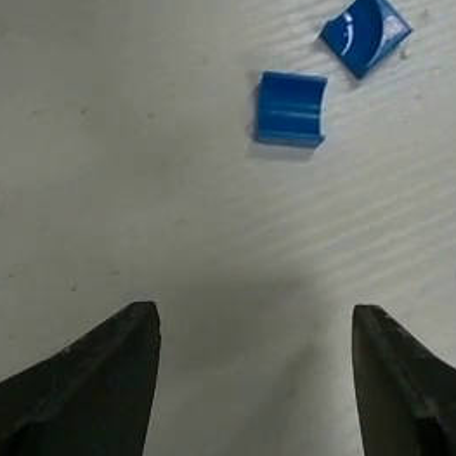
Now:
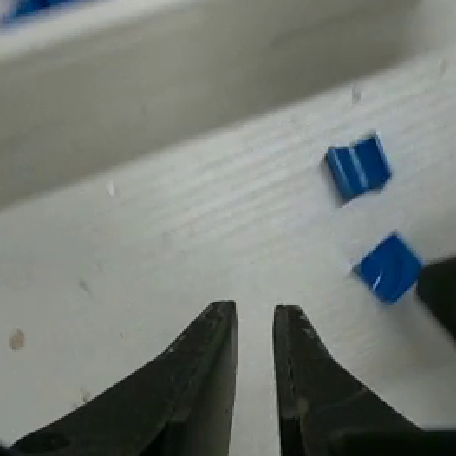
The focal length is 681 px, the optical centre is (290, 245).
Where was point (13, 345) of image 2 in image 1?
out of view
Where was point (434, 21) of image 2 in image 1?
out of view
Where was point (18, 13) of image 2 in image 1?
out of view
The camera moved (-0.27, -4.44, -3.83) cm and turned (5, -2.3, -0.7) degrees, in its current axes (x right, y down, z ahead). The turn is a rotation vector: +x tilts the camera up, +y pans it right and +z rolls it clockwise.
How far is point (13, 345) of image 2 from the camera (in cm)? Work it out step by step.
Same point in image 1: out of view, so can't triangulate
Depth by eye: about 19.8 cm
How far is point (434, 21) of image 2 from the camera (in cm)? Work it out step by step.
Same point in image 1: out of view, so can't triangulate
Depth by eye: about 23.1 cm
